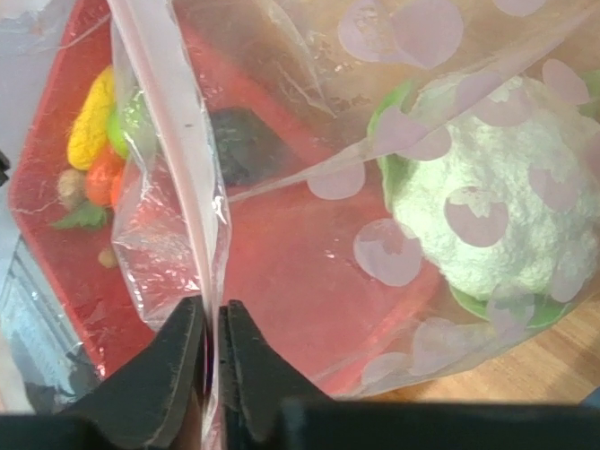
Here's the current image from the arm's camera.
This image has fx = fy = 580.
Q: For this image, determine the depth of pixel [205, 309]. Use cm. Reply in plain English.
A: The distance between the lens and pixel [205, 309] is 13.3 centimeters.
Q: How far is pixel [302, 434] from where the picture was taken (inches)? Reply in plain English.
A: Pixel [302, 434] is at a depth of 1.3 inches.
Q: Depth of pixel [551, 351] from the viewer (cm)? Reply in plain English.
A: Pixel [551, 351] lies at roughly 35.4 centimeters from the camera.
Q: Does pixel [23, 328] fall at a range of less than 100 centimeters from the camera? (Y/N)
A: Y
